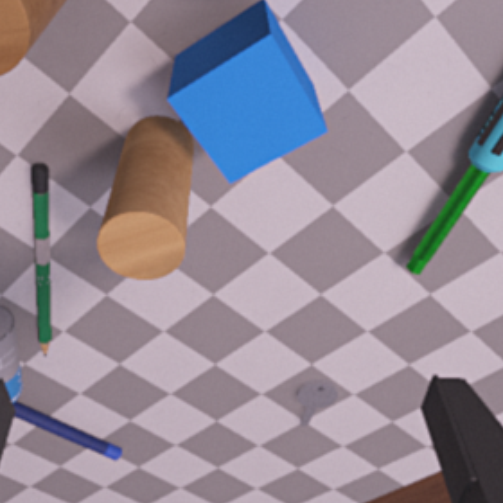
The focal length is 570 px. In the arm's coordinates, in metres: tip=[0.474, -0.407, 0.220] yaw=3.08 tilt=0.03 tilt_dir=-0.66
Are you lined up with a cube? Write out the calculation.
Cube: pixel (247, 94)
Where the gripper would land: (221, 122)
Offset right in the image ≈ 0.009 m
Offset up in the image ≈ 0.012 m
Image right, in the arm's axes = (cos(yaw), sin(yaw)) = (cos(3.08), sin(3.08)) = (-0.998, 0.062)
Image up, in the arm's axes = (-sin(yaw), cos(yaw)) = (-0.062, -0.998)
Move = offset right × image right + offset up × image up = 0.009 × (-0.998, 0.062) + 0.012 × (-0.062, -0.998) = (-0.010, -0.011) m
New position = tip + move = (0.474, -0.407) + (-0.010, -0.011) = (0.464, -0.418) m
Length of the move = √((-0.010)² + (-0.011)²) = 0.015 m
Lined up (within 0.02 m)? 0.015 < 0.02, so yes
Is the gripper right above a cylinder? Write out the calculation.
Cylinder: pixel (150, 202)
Where the gripper would land: (221, 122)
Offset right in the image ≈ -0.026 m
Offset up in the image ≈ -0.019 m
Image right, in the arm's axes = (cos(yaw), sin(yaw)) = (cos(3.08), sin(3.08)) = (-0.998, 0.062)
Image up, in the arm's axes = (-sin(yaw), cos(yaw)) = (-0.062, -0.998)
Move = offset right × image right + offset up × image up = -0.026 × (-0.998, 0.062) + (-0.019) × (-0.062, -0.998) = (0.027, 0.017) m
New position = tip + move = (0.474, -0.407) + (0.027, 0.017) = (0.501, -0.390) m
Length of the move = √(0.027² + 0.017²) = 0.032 m
Lined up (within 0.02 m)? 0.032 ≥ 0.02, so no
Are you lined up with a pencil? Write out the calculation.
Pencil: pixel (42, 252)
Where the gripper would land: (221, 122)
Offset right in the image ≈ -0.096 m
Offset up in the image ≈ -0.092 m
Image right, in the arm's axes = (cos(yaw), sin(yaw)) = (cos(3.08), sin(3.08)) = (-0.998, 0.062)
Image up, in the arm's axes = (-sin(yaw), cos(yaw)) = (-0.062, -0.998)
Move = offset right × image right + offset up × image up = -0.096 × (-0.998, 0.062) + (-0.092) × (-0.062, -0.998) = (0.102, 0.086) m
New position = tip + move = (0.474, -0.407) + (0.102, 0.086) = (0.576, -0.321) m
Length of the move = √(0.102² + 0.086²) = 0.133 m
Lined up (within 0.02 m)? 0.133 ≥ 0.02, so no
